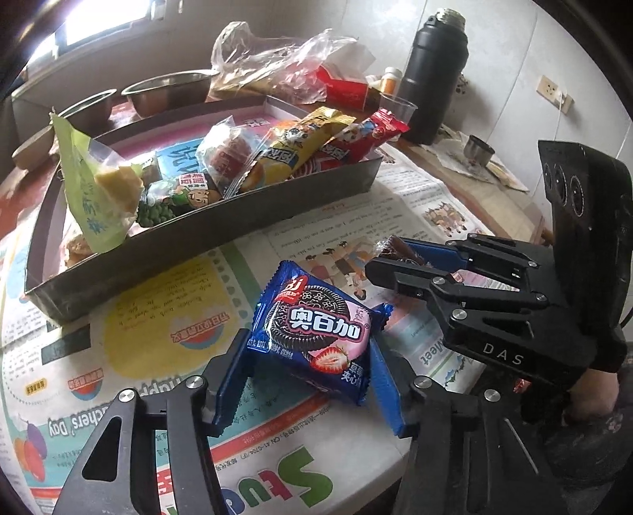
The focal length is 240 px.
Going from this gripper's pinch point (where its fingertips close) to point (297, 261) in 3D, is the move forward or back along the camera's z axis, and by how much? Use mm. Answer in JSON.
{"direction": "forward", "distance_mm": 33}

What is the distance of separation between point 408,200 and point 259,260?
175 mm

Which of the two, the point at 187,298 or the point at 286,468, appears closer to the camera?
the point at 286,468

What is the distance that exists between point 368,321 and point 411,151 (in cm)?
35.1

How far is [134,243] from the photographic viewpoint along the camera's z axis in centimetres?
10.5

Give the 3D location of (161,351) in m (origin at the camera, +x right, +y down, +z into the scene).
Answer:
(-0.082, 0.043, 0.110)

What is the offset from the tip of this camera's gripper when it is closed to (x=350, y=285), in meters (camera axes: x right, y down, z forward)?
(0.026, -0.026, 0.030)

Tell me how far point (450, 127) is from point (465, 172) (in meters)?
0.46

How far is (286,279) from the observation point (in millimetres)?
127

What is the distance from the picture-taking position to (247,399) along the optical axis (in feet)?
0.35

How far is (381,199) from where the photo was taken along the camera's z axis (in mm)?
229

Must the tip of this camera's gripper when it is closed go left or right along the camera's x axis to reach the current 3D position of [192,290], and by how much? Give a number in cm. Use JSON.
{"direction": "left", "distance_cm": 7.2}

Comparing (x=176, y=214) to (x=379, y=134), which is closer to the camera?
(x=176, y=214)

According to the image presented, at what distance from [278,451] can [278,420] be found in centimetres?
1.6

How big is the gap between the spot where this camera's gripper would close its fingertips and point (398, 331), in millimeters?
57

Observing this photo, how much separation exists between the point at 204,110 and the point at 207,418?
0.34m

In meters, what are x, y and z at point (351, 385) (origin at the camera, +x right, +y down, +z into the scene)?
(0.017, 0.049, 0.097)

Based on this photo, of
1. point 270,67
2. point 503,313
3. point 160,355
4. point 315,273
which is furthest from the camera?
point 270,67

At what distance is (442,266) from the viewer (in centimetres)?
15.1

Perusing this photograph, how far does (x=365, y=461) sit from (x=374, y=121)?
0.24 metres

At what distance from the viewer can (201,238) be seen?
0.464 feet

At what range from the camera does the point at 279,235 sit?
175 millimetres

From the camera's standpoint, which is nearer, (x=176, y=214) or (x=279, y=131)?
(x=176, y=214)

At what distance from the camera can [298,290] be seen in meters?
0.12

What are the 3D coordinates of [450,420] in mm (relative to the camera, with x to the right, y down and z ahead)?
(42, 45, 55)

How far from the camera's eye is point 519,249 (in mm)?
128

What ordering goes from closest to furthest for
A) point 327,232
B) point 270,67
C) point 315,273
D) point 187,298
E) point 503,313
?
point 503,313 → point 187,298 → point 315,273 → point 327,232 → point 270,67
